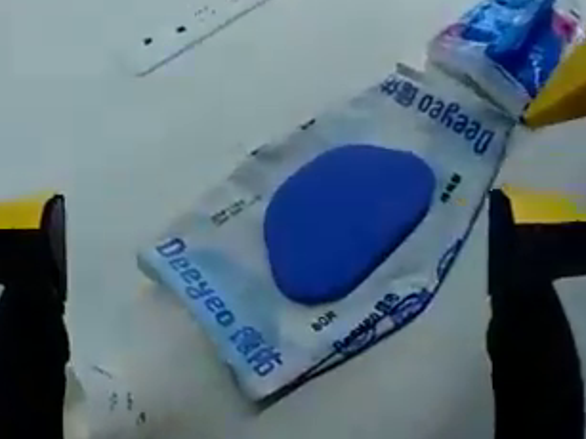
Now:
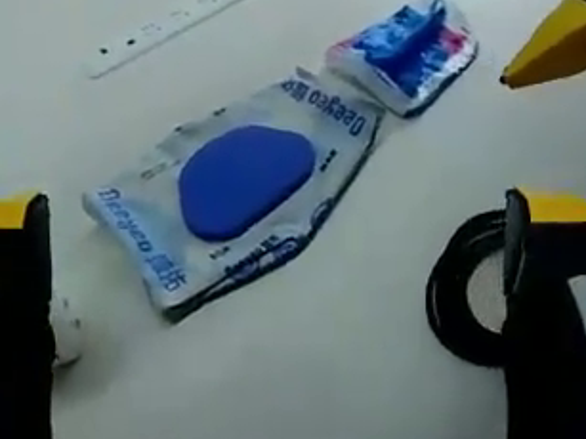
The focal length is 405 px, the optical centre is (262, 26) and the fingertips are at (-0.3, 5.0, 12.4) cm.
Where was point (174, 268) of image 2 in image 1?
[265, 344]
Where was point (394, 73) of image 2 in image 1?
[514, 70]
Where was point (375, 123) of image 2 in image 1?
[504, 137]
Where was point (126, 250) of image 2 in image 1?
[201, 326]
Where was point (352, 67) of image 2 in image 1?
[463, 63]
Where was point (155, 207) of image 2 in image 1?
[234, 262]
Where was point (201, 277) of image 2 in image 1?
[301, 355]
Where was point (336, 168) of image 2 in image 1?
[463, 199]
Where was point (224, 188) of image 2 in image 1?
[323, 230]
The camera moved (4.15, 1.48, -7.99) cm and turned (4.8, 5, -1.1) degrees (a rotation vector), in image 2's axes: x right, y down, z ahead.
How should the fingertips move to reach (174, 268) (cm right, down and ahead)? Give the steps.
In image 1: (265, 344)
Lens distortion: too large to triangulate
Depth: about 21.9 cm
Right of the camera: about -5.6 cm
Down from the camera: about 15.2 cm
Offset = (right, down, depth) - fingertips = (-5.6, 15.2, 21.9) - (-0.3, 5.0, 12.4) = (-5.3, 10.2, 9.5) cm
Between the fingers? no
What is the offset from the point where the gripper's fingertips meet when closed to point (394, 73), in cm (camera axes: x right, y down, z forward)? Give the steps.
In image 1: (514, 70)
Lens distortion: too large to triangulate
Depth: about 34.2 cm
Right of the camera: about 11.6 cm
Down from the camera: about 4.1 cm
Offset = (right, down, depth) - fingertips = (11.6, 4.1, 34.2) - (-0.3, 5.0, 12.4) = (11.9, -0.9, 21.8) cm
Between the fingers? no
